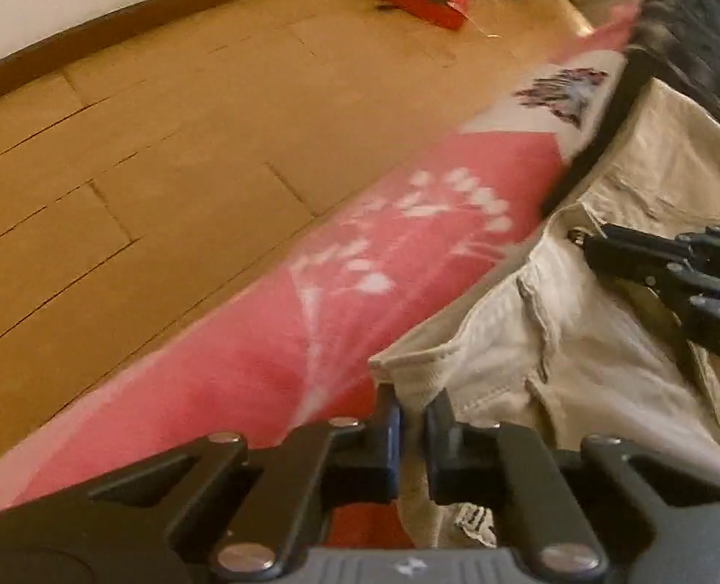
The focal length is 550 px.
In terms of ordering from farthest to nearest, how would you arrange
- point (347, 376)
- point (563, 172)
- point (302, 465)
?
point (563, 172) > point (347, 376) > point (302, 465)

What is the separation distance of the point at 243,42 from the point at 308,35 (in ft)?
0.458

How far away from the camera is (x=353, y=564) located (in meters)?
0.060

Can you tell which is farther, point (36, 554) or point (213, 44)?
point (213, 44)

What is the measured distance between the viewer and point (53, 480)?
0.579 feet

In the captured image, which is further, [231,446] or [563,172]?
[563,172]

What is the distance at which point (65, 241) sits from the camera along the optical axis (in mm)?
687

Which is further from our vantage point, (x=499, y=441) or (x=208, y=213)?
(x=208, y=213)

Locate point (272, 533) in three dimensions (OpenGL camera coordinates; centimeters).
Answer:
(-1.2, -3.1, -6.6)

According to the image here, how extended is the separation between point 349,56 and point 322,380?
0.937m

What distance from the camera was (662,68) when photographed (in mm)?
448

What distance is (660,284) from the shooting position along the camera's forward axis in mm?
243

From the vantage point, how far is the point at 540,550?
0.194ft

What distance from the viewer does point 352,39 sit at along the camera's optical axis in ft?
3.440

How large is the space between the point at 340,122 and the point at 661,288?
78.1 centimetres

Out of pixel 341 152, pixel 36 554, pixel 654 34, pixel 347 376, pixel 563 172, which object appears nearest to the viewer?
pixel 36 554

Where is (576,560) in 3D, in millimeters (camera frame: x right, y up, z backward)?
(25, -33, -56)

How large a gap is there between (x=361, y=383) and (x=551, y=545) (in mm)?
177

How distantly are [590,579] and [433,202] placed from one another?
10.55 inches

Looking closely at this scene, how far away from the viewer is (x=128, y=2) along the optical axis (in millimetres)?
808

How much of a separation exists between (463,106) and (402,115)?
164 mm

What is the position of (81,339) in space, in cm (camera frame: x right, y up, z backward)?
(-36.2, -6.3, -64.6)

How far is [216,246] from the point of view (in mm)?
766
